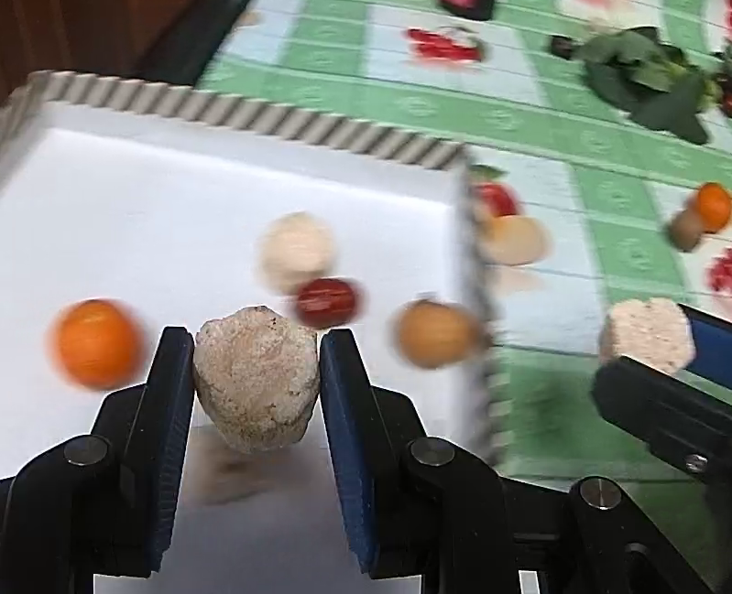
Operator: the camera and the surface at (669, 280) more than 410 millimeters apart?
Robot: Nope.
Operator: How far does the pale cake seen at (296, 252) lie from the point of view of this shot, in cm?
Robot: The pale cake seen at (296, 252) sits about 22.0 centimeters away.
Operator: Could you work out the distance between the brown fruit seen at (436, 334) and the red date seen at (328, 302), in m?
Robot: Estimated: 0.043 meters.
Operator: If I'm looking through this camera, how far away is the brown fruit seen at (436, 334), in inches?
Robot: Its depth is about 8.2 inches.
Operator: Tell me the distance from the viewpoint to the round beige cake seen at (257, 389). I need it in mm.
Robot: The depth is 111 millimeters.
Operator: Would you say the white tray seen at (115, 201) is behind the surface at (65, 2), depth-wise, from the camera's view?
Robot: Nope.
